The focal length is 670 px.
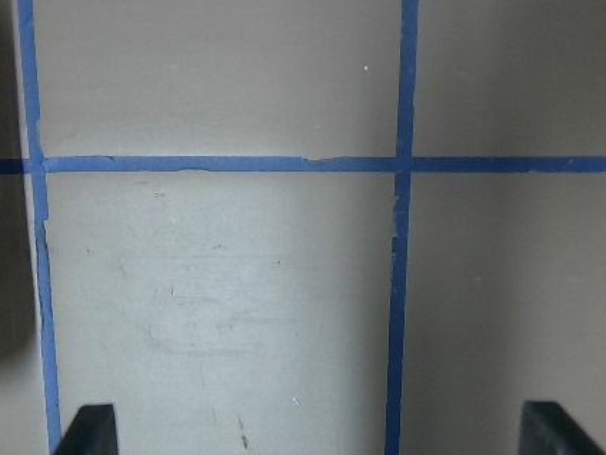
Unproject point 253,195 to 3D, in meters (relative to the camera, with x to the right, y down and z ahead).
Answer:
(-0.032, -0.021, 0.434)

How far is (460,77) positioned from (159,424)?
1.002ft

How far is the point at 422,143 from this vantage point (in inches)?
16.71

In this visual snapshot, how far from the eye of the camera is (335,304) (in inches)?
17.45

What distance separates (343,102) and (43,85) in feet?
0.63

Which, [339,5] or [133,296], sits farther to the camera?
[133,296]

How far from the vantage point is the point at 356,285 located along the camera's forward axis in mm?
440

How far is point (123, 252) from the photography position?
443mm

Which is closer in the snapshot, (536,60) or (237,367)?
(536,60)

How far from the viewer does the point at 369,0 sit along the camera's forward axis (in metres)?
0.41

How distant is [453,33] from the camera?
41.4cm

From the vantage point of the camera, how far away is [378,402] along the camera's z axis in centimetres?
45.3

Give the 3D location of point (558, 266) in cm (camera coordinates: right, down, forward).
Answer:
(16.2, 2.5, 43.3)

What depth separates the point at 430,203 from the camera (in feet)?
1.41

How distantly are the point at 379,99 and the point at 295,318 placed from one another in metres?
0.15

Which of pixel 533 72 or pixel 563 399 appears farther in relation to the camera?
pixel 563 399

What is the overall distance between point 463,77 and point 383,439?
24.4 centimetres

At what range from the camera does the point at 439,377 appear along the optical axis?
44.8 centimetres

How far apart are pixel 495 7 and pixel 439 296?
0.591 ft

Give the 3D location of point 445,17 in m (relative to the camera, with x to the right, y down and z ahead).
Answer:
(0.085, -0.126, 0.412)

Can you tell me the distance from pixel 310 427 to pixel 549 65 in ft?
0.91
